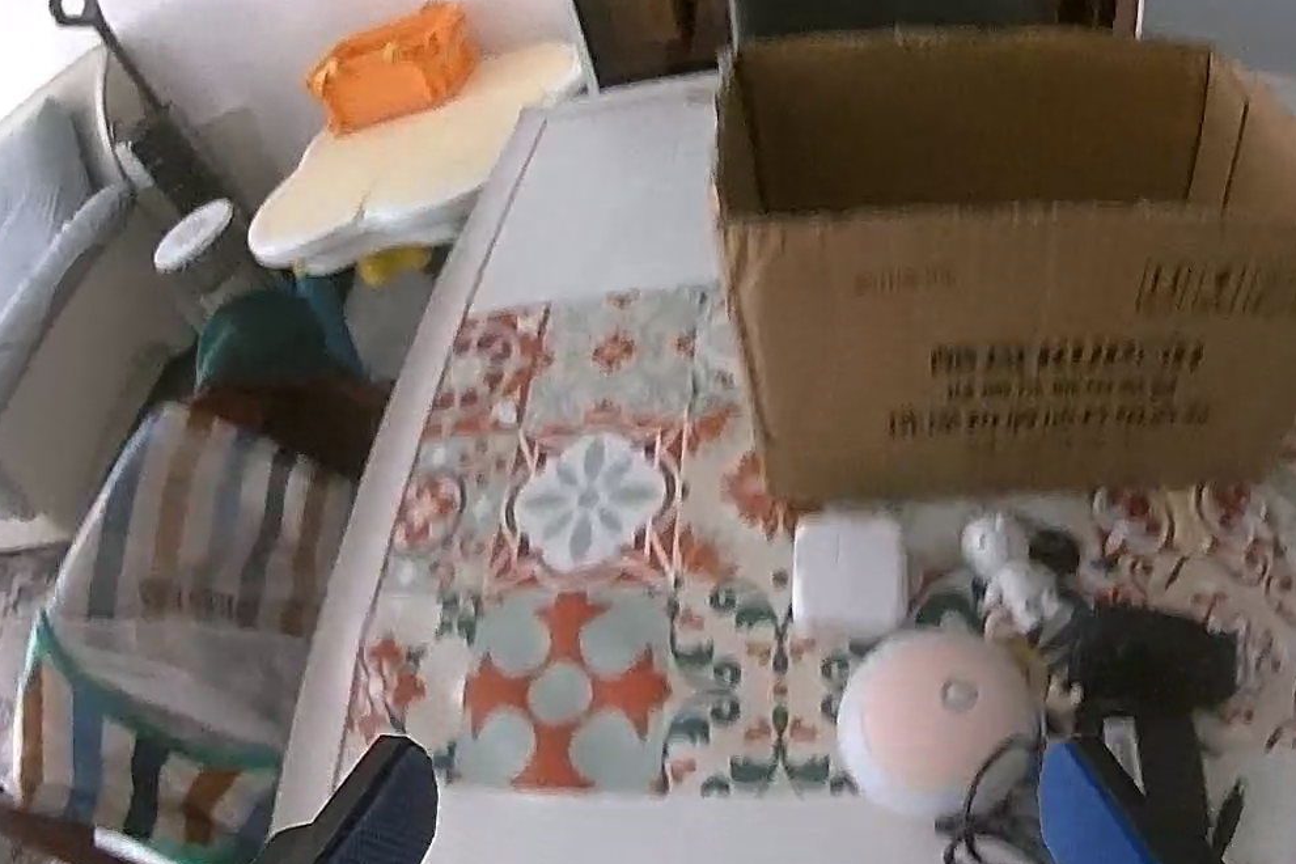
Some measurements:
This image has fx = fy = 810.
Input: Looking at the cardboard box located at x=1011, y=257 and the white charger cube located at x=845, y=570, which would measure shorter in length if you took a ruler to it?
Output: The white charger cube.
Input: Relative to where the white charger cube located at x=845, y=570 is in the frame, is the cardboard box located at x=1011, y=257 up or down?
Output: Up.
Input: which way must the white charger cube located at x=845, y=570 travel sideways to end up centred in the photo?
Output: Left.
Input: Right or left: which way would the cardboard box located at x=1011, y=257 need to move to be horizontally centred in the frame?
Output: Left.
